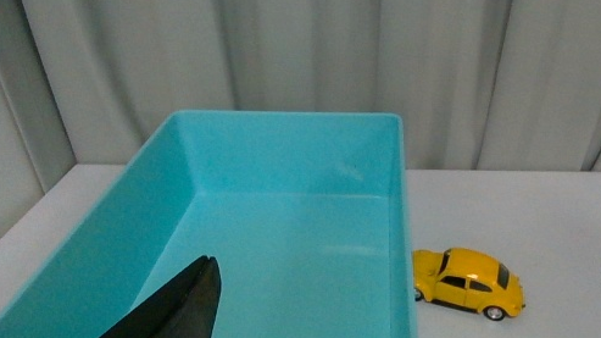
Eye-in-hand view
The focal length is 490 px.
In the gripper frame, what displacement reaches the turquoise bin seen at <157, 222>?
Left by 20.4 cm, down by 21.4 cm and forward by 29.0 cm
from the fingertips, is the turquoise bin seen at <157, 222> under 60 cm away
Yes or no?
Yes
